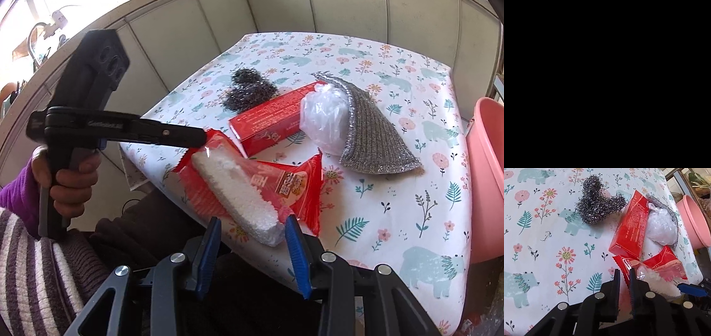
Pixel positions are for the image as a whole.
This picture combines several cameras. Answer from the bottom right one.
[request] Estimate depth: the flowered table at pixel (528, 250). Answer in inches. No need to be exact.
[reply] 4 in.
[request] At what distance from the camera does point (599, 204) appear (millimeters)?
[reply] 137 mm.
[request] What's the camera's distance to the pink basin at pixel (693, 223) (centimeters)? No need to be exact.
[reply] 29 cm.
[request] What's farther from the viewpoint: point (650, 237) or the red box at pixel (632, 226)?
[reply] Point (650, 237).
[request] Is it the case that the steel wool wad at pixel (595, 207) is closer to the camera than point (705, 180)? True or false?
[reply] True.
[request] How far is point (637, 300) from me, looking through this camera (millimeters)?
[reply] 79 mm.
